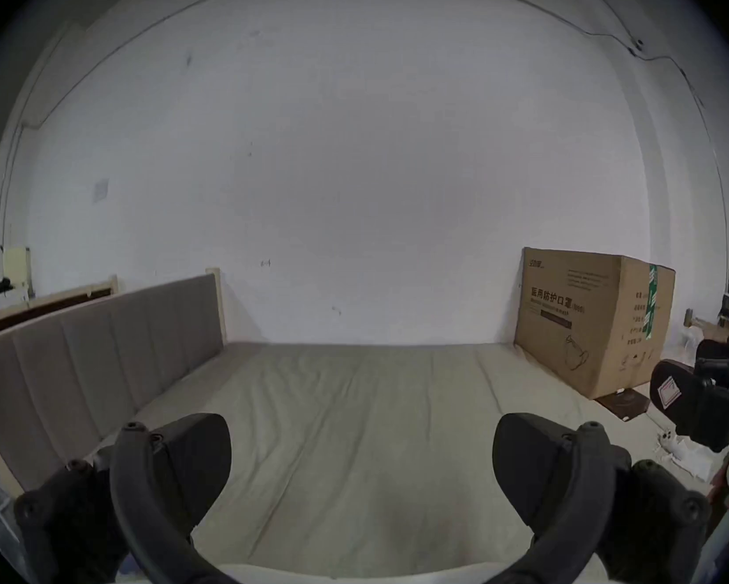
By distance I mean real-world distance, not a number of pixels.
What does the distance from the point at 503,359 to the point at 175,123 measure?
209.5 cm

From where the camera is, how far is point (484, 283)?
3.672 ft

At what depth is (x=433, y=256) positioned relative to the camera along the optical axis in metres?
1.10

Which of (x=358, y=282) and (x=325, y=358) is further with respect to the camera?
(x=358, y=282)

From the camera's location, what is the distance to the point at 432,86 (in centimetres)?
93.1

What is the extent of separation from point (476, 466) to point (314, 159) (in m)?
1.23

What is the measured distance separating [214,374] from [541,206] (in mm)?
1670

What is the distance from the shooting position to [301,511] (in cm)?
32.1

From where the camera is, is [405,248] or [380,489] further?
[405,248]

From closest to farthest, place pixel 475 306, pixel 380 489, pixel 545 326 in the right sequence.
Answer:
pixel 380 489 < pixel 545 326 < pixel 475 306

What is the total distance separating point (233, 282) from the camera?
1.11 metres

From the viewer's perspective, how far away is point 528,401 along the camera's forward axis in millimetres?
630

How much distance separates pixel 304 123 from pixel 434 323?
112.6cm

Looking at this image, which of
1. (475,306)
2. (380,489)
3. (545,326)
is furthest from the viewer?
(475,306)

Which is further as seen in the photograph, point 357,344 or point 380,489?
point 357,344

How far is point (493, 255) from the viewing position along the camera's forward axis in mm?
1096

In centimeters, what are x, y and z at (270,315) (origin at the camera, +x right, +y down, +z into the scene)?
(-44.8, 11.2, 114.2)

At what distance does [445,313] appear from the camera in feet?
3.75

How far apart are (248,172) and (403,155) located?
72.6cm

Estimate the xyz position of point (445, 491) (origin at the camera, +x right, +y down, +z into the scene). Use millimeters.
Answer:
(158, 382, 365)

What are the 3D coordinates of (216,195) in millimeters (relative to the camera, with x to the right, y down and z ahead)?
(-721, -479, 1038)

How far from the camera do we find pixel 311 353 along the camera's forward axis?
41.05 inches

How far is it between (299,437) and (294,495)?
0.581ft
